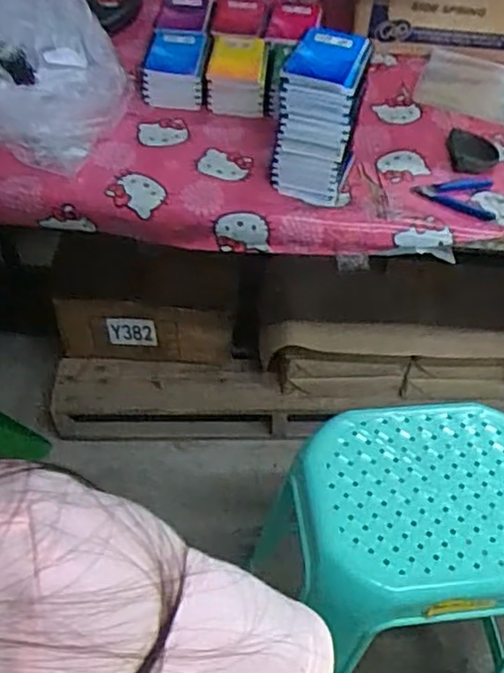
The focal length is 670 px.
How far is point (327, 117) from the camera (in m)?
0.898
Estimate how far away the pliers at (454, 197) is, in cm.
101.5
